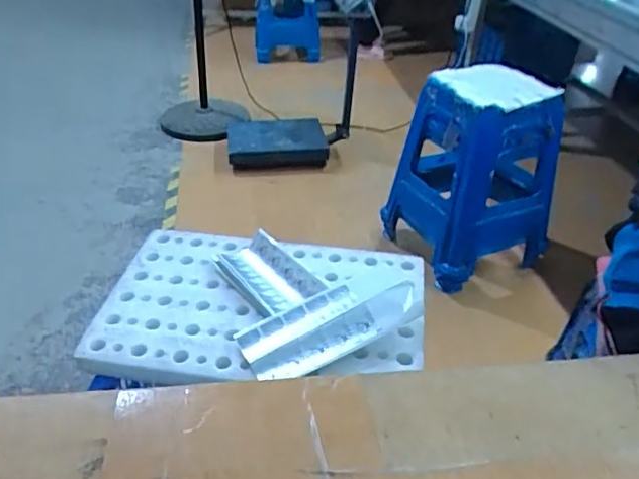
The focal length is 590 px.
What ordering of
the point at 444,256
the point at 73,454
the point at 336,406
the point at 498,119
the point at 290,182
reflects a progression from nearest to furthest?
the point at 73,454, the point at 336,406, the point at 498,119, the point at 444,256, the point at 290,182

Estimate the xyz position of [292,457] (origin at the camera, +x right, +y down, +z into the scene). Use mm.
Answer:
(-18, 147, 399)

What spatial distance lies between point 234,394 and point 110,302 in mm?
664

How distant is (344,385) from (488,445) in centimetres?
10.9

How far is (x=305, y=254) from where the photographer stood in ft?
3.870

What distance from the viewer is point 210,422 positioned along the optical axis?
0.420m

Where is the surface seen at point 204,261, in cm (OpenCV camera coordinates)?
(-22.7, 4.3, 115.3)

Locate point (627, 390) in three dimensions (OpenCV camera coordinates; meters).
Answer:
(0.232, 0.114, 0.461)

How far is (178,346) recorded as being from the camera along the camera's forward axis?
3.154 feet

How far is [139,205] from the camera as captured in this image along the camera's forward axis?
228.9cm

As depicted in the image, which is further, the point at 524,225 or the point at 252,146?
the point at 252,146

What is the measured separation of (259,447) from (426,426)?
118 mm

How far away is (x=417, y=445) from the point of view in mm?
409

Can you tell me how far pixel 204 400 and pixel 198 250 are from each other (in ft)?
2.524

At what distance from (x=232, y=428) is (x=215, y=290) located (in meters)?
0.681

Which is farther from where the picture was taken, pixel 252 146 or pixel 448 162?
pixel 252 146

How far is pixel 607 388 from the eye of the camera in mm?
460

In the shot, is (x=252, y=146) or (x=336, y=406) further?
(x=252, y=146)

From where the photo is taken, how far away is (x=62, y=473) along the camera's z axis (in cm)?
38.0

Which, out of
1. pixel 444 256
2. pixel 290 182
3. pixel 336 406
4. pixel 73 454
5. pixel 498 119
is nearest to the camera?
pixel 73 454

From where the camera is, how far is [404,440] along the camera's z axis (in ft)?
1.351

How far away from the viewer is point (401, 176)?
1.966m

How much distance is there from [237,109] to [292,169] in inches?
20.02
